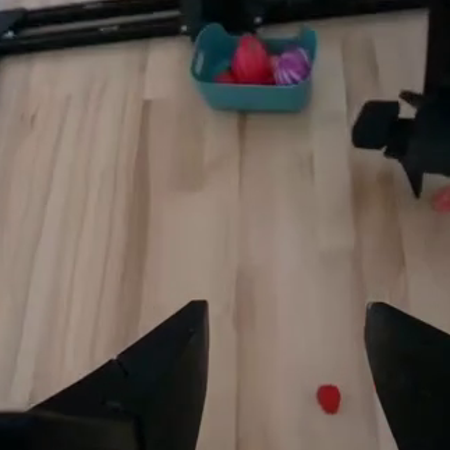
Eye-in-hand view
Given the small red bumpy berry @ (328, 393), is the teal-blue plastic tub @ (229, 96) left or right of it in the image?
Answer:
left
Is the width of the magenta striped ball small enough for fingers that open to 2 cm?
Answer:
no
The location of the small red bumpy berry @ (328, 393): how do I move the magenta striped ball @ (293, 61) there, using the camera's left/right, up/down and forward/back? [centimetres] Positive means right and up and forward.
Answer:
[2.2, -37.0, -11.2]
